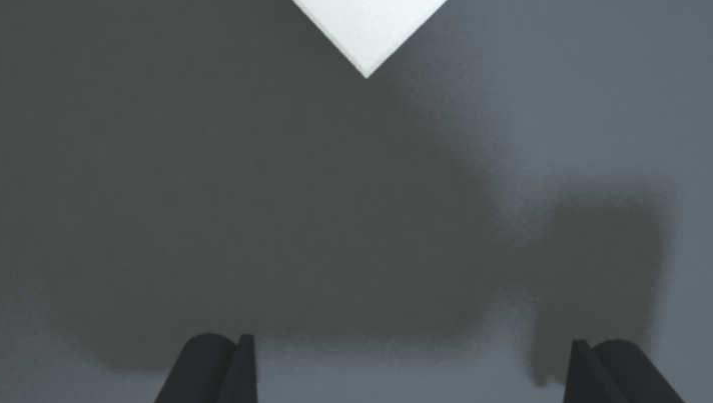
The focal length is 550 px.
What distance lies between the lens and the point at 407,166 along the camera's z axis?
0.355ft

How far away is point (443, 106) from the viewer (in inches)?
4.13

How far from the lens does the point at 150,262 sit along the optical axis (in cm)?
11.5

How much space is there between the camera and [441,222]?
4.40 inches

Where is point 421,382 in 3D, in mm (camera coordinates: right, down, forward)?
(14, 40, 123)

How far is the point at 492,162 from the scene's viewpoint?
0.354 ft

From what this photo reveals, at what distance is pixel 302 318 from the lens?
0.12 metres

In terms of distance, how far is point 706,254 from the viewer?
0.11 meters

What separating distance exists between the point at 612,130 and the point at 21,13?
0.11 m

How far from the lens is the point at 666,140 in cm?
10.7

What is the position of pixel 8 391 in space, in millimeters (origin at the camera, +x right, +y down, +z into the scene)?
(-79, 43, 124)

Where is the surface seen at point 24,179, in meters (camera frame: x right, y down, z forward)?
(-0.066, -0.004, 0.110)

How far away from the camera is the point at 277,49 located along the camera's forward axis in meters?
0.10
